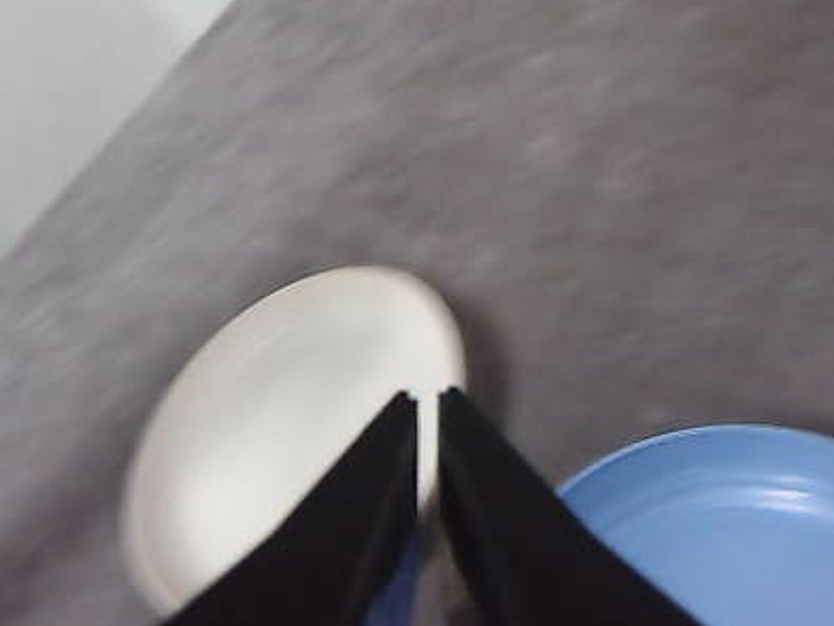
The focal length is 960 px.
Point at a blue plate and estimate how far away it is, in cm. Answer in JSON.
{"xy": [811, 550], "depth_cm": 35.2}
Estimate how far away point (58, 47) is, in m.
1.405
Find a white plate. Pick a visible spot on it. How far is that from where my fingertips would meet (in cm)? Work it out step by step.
Where the fingertips would meet: at (430, 421), depth ≈ 12.3 cm
White plate: at (281, 390), depth ≈ 53.7 cm
Forward = object depth − fingertip depth = 53.7 − 12.3 = 41.4 cm
Right of the fingertips ≈ -8.0 cm
Down from the fingertips ≈ 8.2 cm
Straight-line distance = √(forward² + right² + down²) = √(41.4² + (-8.0)² + 8.2²) = 43.0 cm
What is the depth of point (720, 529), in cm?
36.9
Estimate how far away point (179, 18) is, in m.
1.500
